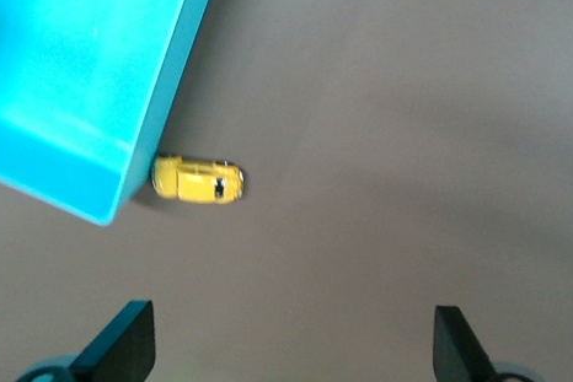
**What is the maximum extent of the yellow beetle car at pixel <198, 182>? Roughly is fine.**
11 centimeters.

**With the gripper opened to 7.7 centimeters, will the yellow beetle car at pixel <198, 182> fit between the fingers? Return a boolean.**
True

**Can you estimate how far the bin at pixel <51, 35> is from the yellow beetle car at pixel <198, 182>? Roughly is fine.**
24 centimeters.

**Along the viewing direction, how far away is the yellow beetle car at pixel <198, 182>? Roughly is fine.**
55 centimeters.

